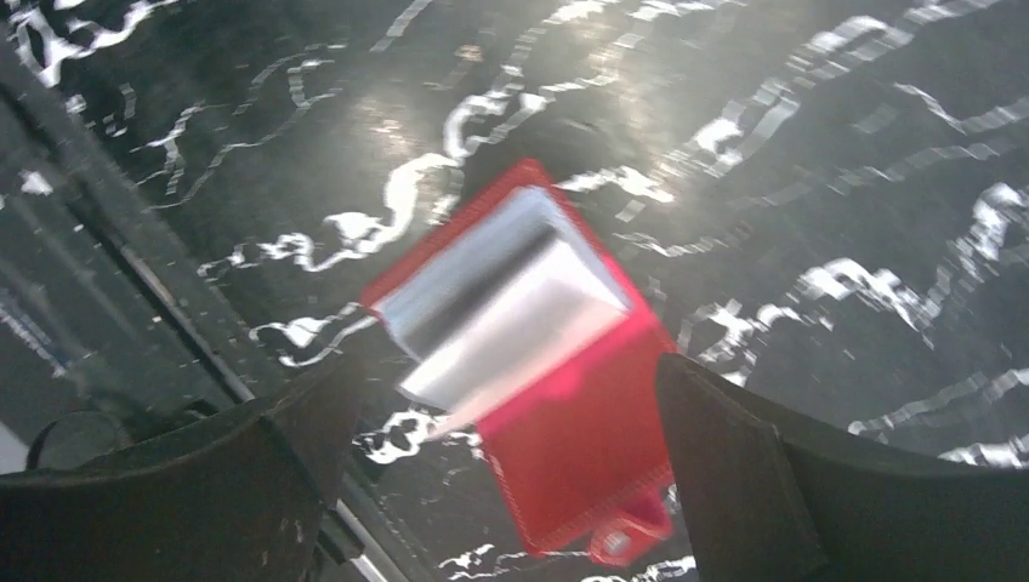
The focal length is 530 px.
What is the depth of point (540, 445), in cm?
24.4
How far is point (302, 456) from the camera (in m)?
0.105
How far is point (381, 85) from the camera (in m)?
0.220
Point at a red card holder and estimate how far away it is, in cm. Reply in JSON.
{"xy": [573, 437], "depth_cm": 23.6}
